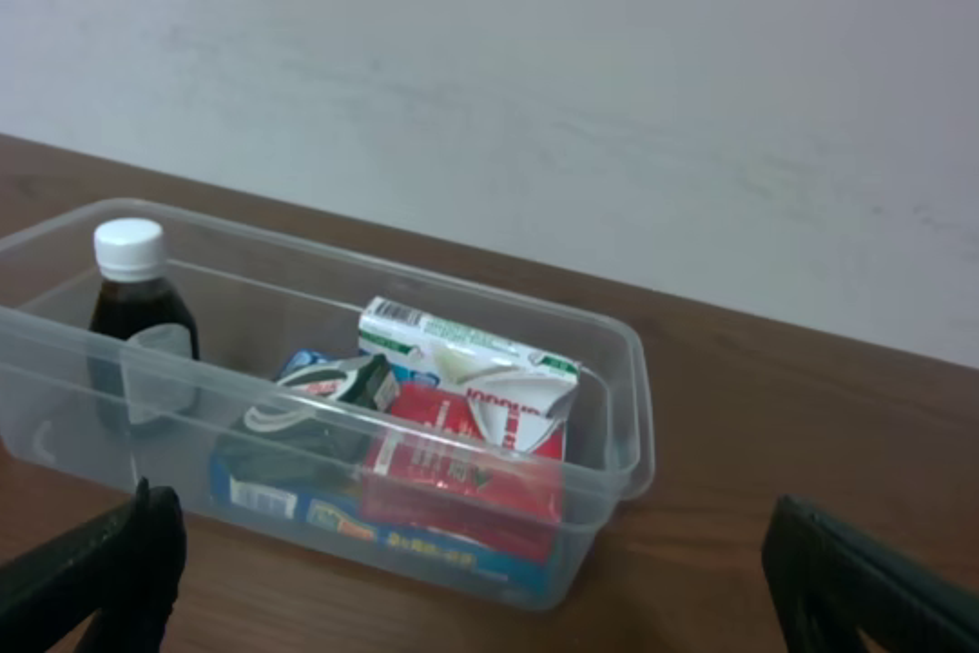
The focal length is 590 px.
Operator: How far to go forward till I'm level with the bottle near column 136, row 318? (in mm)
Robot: Approx. 186 mm.
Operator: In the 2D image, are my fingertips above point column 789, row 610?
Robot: Yes.
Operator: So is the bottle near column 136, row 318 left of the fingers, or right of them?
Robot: Left.
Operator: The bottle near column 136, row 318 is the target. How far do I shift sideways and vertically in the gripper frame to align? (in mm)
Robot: Left 165 mm and down 44 mm.
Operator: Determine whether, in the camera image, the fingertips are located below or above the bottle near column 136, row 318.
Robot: Below.
